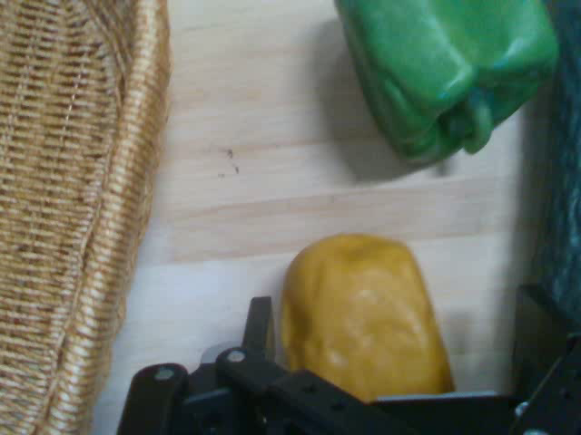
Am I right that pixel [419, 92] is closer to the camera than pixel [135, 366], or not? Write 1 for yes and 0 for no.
1
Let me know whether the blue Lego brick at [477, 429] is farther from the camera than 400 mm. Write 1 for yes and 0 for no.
can't see any blue Lego brick
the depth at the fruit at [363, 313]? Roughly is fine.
194 mm
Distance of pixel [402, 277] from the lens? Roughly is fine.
200 mm
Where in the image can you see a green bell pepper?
[444, 68]
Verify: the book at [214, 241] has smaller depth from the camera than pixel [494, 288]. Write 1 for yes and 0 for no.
book not visible
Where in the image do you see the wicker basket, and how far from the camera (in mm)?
[72, 180], 251 mm
